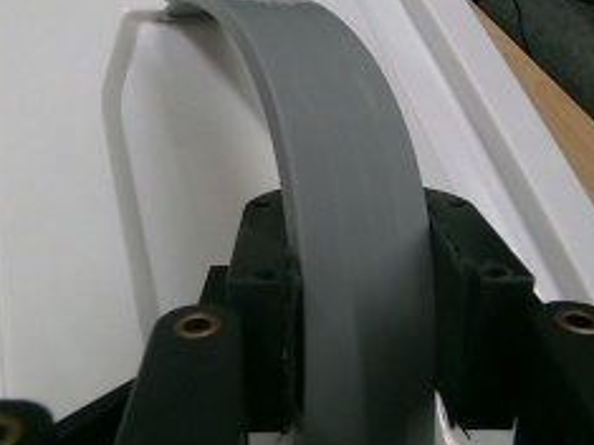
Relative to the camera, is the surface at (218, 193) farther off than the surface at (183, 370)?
Yes.
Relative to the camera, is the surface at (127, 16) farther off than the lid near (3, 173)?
Yes.
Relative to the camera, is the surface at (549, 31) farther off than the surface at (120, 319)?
Yes.
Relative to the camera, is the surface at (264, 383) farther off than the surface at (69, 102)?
No.
